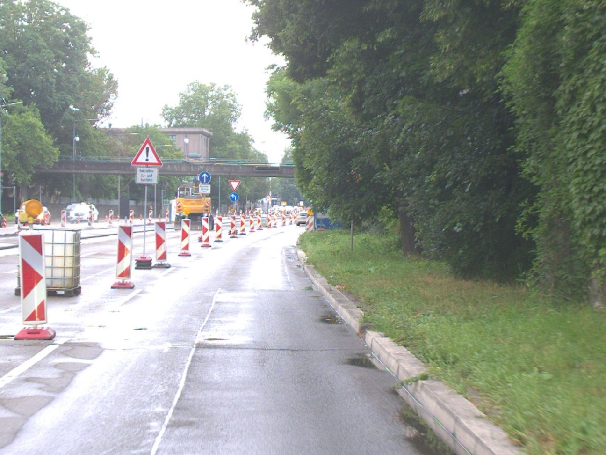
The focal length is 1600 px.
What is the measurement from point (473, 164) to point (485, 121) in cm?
144

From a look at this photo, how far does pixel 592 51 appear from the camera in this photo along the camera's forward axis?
63.6 ft

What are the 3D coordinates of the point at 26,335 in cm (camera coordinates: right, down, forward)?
(-316, 122, 1823)

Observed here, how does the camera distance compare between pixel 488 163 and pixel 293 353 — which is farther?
pixel 488 163

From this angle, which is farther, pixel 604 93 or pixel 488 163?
pixel 488 163

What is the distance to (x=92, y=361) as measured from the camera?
15.5m

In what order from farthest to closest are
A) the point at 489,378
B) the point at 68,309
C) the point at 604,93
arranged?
the point at 68,309
the point at 604,93
the point at 489,378

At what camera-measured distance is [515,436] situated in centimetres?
996

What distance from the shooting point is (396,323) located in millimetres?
18968

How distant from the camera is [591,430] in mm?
9245

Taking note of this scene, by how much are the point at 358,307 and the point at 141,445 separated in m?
13.0

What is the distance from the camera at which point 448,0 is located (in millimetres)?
25488

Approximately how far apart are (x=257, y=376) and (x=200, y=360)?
5.40 ft

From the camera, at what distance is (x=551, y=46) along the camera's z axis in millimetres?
19793

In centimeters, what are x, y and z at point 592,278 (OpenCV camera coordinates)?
(358, 63, 1992)

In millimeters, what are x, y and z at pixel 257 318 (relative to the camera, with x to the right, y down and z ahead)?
(-609, 1213, 21657)

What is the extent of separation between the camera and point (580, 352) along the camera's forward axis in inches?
508

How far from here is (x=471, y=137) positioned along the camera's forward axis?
27.9 m

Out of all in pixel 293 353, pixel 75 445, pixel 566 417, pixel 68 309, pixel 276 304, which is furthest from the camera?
pixel 276 304

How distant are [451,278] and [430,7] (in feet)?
15.1

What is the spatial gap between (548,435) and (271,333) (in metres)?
10.3

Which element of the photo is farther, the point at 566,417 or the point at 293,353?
the point at 293,353

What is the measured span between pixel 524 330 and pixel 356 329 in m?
4.29
